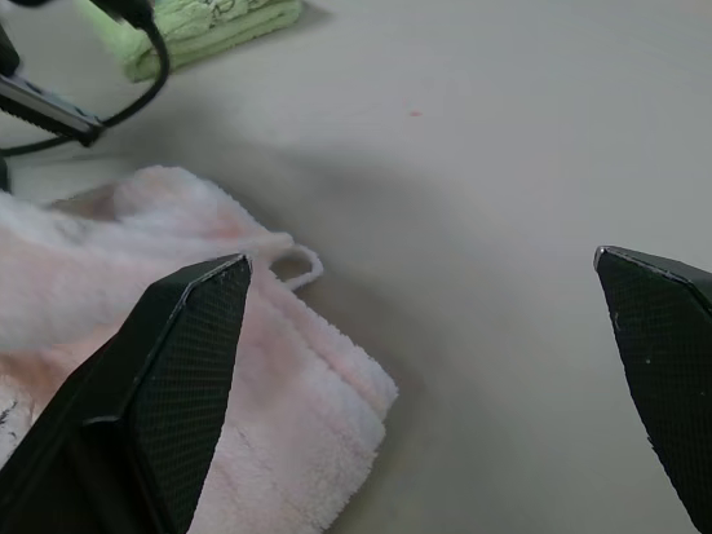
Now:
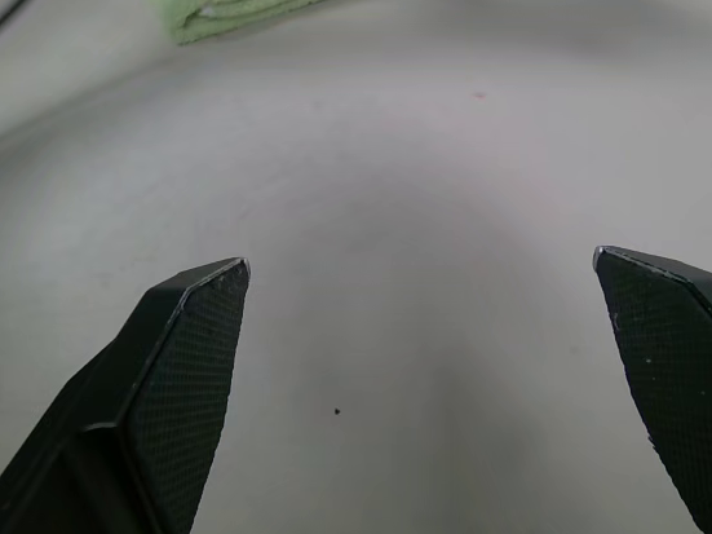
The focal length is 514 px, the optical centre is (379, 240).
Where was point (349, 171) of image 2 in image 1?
[304, 185]
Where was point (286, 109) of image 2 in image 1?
[242, 134]
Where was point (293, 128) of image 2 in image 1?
[251, 151]
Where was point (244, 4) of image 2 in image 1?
[193, 41]
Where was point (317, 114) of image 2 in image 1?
[271, 137]
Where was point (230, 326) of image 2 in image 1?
on the gripper
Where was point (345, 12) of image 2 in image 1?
[288, 43]
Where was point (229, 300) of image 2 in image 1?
on the gripper
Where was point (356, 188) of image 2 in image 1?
[311, 198]
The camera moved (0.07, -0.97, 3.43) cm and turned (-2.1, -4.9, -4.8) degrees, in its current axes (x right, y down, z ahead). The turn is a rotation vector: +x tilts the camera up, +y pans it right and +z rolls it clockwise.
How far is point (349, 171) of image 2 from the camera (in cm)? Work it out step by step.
Match in image 1: (304, 185)
Lens distortion: small
Corrected for the turn = (304, 185) rotated by (2.1, 4.9, 4.8) degrees = (354, 162)
Shift in y = 162 - 171 = -9 px, too small to triangulate
Depth ≈ 25.3 cm
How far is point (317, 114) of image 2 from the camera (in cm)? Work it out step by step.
Match in image 1: (271, 137)
Lens distortion: small
Corrected for the turn = (271, 137) rotated by (2.1, 4.9, 4.8) degrees = (325, 112)
Shift in x = 325 - 317 = 8 px, too small to triangulate
Depth ≈ 29.2 cm
